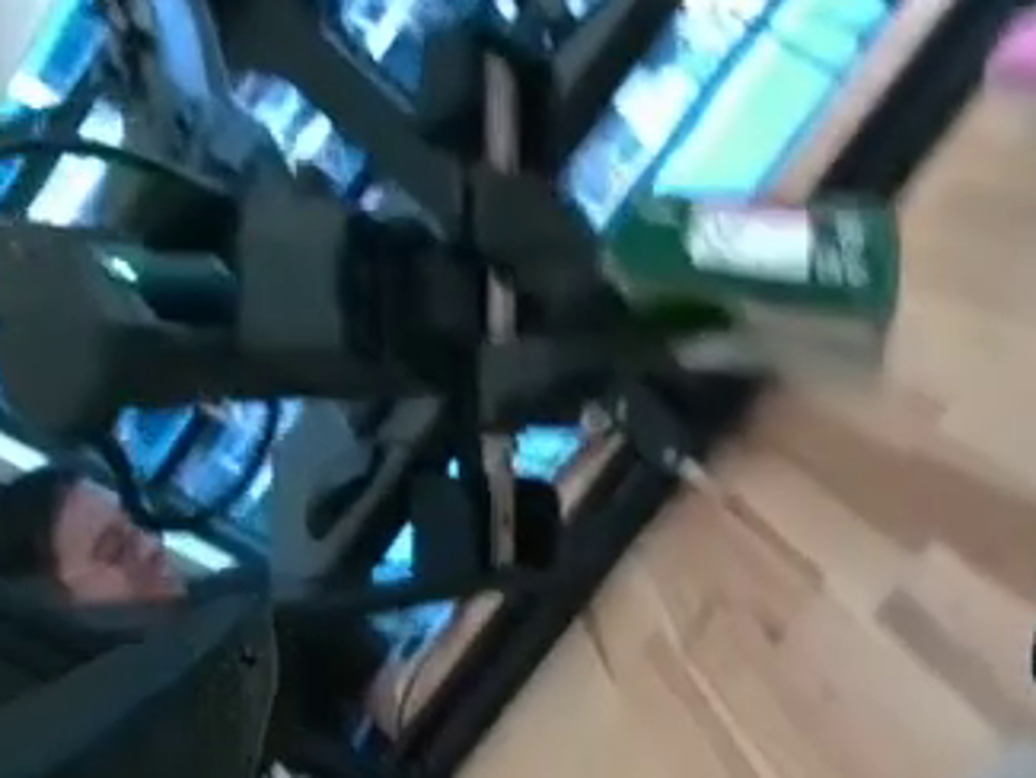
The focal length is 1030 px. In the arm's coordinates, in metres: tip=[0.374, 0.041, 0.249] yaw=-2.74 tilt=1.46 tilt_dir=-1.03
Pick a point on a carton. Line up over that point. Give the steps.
Carton: at (782, 247)
Where the gripper would land: right of the image
Error right in the image ≈ 0.009 m, ignoring height (the point only appears left of the landing spot because of the viewpoint)
Error up in the image ≈ 0.194 m
Image right, in the arm's axes = (cos(yaw), sin(yaw)) = (cos(-2.74), sin(-2.74)) = (-0.920, -0.391)
Image up, in the arm's axes = (-sin(yaw), cos(yaw)) = (0.391, -0.920)
Move = error right · image right + error up · image up = 0.009 · (-0.920, -0.391) + 0.194 · (0.391, -0.920) = (0.068, -0.182) m
Goal = tip + move = (0.374, 0.041) + (0.068, -0.182) = (0.442, -0.141) m
Distance to move = √(0.068² + (-0.182)²) = 0.194 m
Already lined up (within 0.02 m)? 0.194 ≥ 0.02, so no
